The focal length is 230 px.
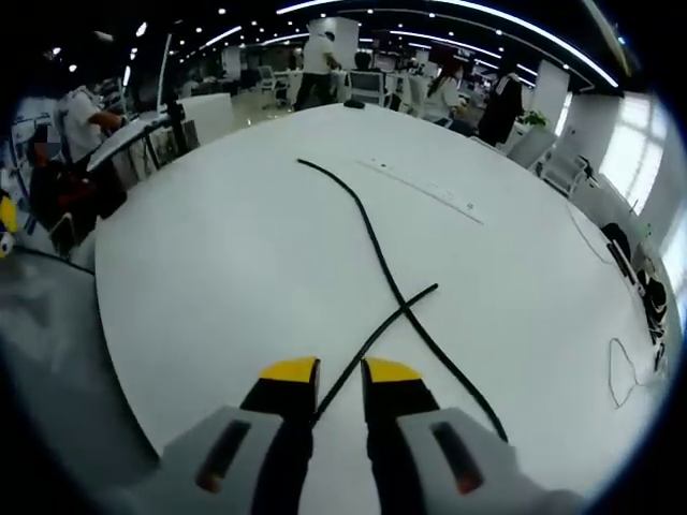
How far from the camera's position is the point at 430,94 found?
1738 millimetres

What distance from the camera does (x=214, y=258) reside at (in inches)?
10.79

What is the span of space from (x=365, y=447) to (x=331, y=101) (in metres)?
4.181

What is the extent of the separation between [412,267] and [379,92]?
292.8 centimetres

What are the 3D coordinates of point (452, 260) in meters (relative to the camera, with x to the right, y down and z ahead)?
(0.155, 0.000, 0.293)

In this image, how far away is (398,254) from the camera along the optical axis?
0.963 ft

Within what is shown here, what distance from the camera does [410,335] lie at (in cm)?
22.2

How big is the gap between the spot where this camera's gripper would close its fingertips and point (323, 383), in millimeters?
85

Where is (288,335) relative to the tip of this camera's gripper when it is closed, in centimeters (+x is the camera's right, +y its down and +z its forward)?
(-5.9, 1.5, 9.1)

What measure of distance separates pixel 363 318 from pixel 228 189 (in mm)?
342

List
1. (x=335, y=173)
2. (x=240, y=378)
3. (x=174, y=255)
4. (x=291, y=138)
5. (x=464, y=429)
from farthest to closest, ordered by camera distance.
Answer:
(x=291, y=138), (x=335, y=173), (x=174, y=255), (x=240, y=378), (x=464, y=429)

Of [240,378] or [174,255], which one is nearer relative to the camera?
[240,378]

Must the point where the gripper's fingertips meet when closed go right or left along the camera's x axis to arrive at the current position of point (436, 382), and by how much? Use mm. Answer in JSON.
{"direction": "right", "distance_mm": 90}

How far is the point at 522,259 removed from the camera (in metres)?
0.305

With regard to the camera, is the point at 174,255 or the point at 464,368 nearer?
the point at 464,368

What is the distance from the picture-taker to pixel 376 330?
8.61 inches

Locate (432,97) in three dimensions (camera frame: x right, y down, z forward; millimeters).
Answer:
(917, -1665, 1736)

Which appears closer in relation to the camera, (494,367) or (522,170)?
(494,367)

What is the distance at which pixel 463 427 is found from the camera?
0.046 m

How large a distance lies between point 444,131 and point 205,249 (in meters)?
0.922

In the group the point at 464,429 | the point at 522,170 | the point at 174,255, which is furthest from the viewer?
the point at 522,170

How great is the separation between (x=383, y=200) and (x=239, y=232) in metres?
0.238

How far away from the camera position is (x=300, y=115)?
0.724m

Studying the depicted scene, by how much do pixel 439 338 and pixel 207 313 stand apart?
262mm

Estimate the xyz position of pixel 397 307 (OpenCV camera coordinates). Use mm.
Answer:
(62, 53, 243)

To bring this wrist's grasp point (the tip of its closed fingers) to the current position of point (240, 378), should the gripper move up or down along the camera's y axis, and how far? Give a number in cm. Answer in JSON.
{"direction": "down", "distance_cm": 5.3}

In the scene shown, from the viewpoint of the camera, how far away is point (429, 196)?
39.2 cm
